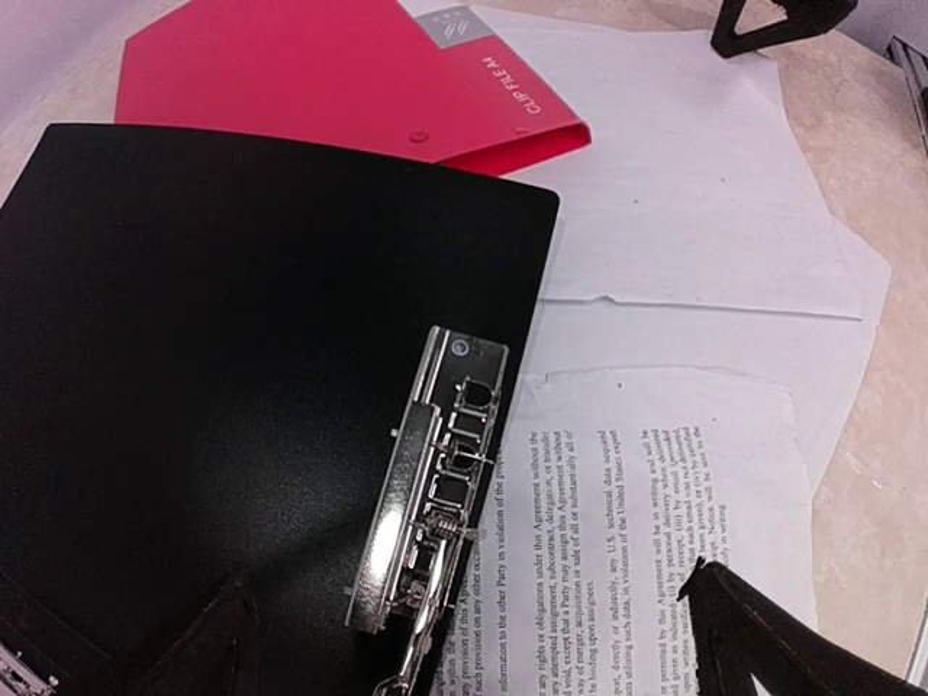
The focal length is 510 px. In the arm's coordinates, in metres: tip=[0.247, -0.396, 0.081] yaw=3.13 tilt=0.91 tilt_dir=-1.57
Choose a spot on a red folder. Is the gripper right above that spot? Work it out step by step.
Red folder: pixel (358, 76)
Going straight down, the gripper lands at: (475, 594)
Offset right in the image ≈ -0.056 m
Offset up in the image ≈ 0.244 m
Image right, in the arm's axes = (cos(yaw), sin(yaw)) = (cos(3.13), sin(3.13)) = (-1.000, 0.012)
Image up, in the arm's axes = (-sin(yaw), cos(yaw)) = (-0.012, -1.000)
Move = offset right × image right + offset up × image up = -0.056 × (-1.000, 0.012) + 0.244 × (-0.012, -1.000) = (0.053, -0.245) m
Goal = tip + move = (0.247, -0.396) + (0.053, -0.245) = (0.300, -0.641) m
Distance to move = √(0.053² + (-0.245)²) = 0.251 m
Lined up (within 0.02 m)? 0.251 ≥ 0.02, so no
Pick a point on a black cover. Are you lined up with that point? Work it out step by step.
Black cover: pixel (224, 300)
Going straight down, the gripper lands at: (475, 594)
Offset right in the image ≈ -0.097 m
Offset up in the image ≈ 0.106 m
Image right, in the arm's axes = (cos(yaw), sin(yaw)) = (cos(3.13), sin(3.13)) = (-1.000, 0.012)
Image up, in the arm's axes = (-sin(yaw), cos(yaw)) = (-0.012, -1.000)
Move = offset right × image right + offset up × image up = -0.097 × (-1.000, 0.012) + 0.106 × (-0.012, -1.000) = (0.096, -0.107) m
Goal = tip + move = (0.247, -0.396) + (0.096, -0.107) = (0.343, -0.503) m
Distance to move = √(0.096² + (-0.107)²) = 0.144 m
Lined up (within 0.02 m)? 0.144 ≥ 0.02, so no
